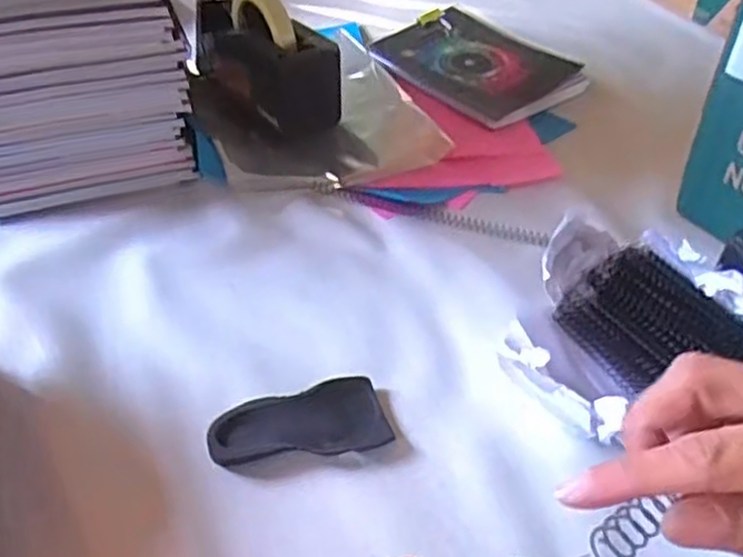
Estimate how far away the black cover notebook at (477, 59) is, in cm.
89.1
